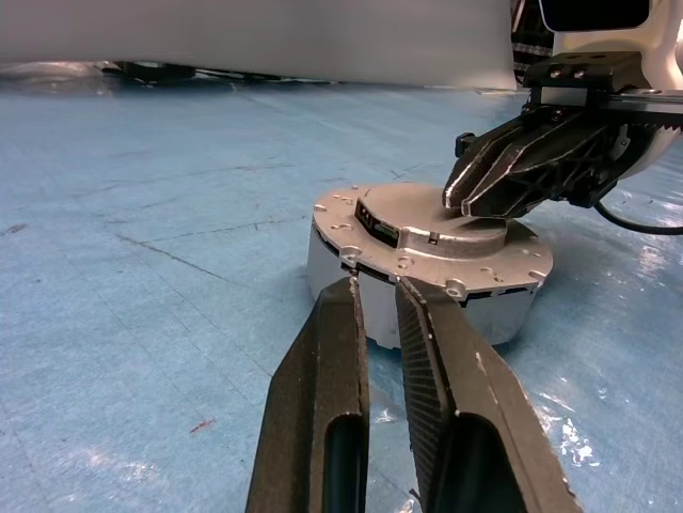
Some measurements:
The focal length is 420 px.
Give me the depth of the motor housing at pixel [351, 267].
(A) 14.3 cm
(B) 8.4 cm

A

The point at [304, 169] further away than the point at [16, 315]?
(A) No
(B) Yes

B

How far are the point at [265, 111] and the motor housing at pixel [351, 267] from each other?
(A) 38.2 cm
(B) 20.5 cm

A

Roughly how far is the point at [231, 359] from the point at [654, 94] in the actual scene?
(A) 27.6 cm
(B) 11.4 cm
(C) 17.8 cm

C

